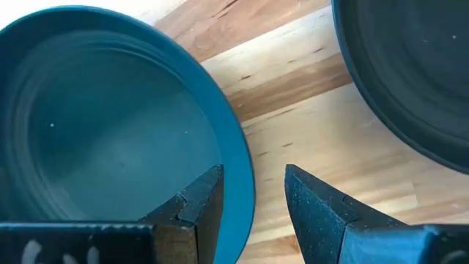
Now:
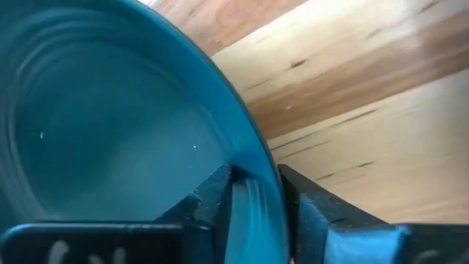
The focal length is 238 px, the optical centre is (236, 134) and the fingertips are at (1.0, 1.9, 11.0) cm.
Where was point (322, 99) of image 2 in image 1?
[261, 101]
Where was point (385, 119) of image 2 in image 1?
[299, 115]
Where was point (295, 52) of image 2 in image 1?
[244, 70]
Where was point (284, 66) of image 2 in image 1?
[237, 78]
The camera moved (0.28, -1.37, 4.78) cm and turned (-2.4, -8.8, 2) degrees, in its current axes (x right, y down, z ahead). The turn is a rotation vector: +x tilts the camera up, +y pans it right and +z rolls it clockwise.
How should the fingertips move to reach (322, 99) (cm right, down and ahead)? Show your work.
In image 1: (261, 101)
Lens distortion: small
With the camera's turn undone = (261, 101) rotated by (2.4, 8.8, -2) degrees = (298, 88)
Parallax in x = 298 - 322 = -24 px
Pixels from centre = 298 - 236 = 62 px
Depth = (focal length * move right - pixels from centre * move ahead) / parallax = (238 * 0.28 - 62 * 4.78) / (-24) = (66.64 - 296.36) / (-24) = -229.72 / (-24) = 9.6 cm
Right of the camera = (x - centre x) * depth / focal length = (322 - 236) * 9.6 / 238 = 3.5 cm
Down from the camera = (y - centre y) * depth / focal length = (99 - 134) * 9.6 / 238 = -1.4 cm
Offset = (right, down, depth) - fingertips = (3.5, -1.4, 9.6) - (1.0, 1.9, 11.0) = (2.5, -3.3, -1.4) cm
Would closing now pinch that exact spot? no
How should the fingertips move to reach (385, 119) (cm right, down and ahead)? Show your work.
In image 1: (299, 115)
Lens distortion: small
With the camera's turn undone = (299, 115) rotated by (2.4, 8.8, -2) degrees = (340, 101)
Parallax in x = 340 - 385 = -45 px
Pixels from centre = 340 - 236 = 104 px
Depth = (focal length * move right - pixels from centre * move ahead) / parallax = (238 * 0.28 - 104 * 4.78) / (-45) = (66.64 - 497.12) / (-45) = -430.48 / (-45) = 9.6 cm
Right of the camera = (x - centre x) * depth / focal length = (385 - 236) * 9.6 / 238 = 6.0 cm
Down from the camera = (y - centre y) * depth / focal length = (119 - 134) * 9.6 / 238 = -0.6 cm
Offset = (right, down, depth) - fingertips = (6.0, -0.6, 9.6) - (1.0, 1.9, 11.0) = (5.0, -2.5, -1.4) cm
Would closing now pinch that exact spot? no
